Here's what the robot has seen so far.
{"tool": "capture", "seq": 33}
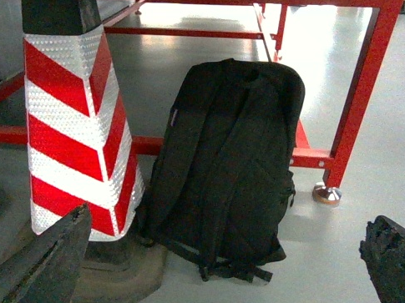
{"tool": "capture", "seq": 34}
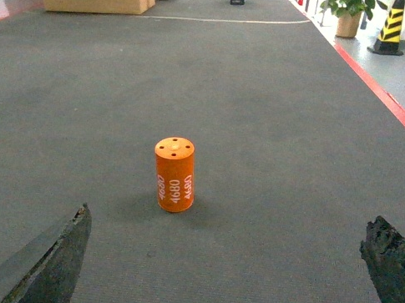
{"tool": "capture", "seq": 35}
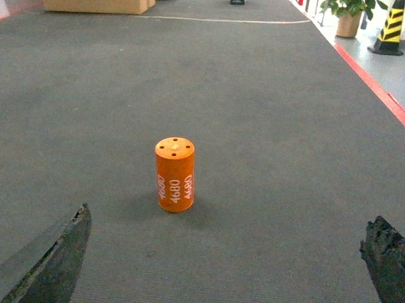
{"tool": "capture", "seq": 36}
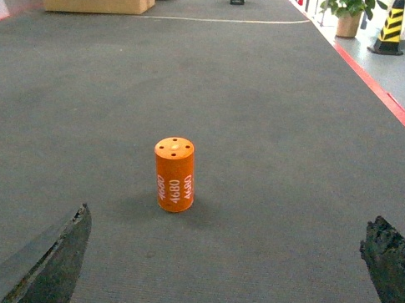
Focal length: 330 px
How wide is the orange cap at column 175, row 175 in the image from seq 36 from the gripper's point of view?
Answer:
0.044 metres
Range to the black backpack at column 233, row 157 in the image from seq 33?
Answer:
0.671 metres
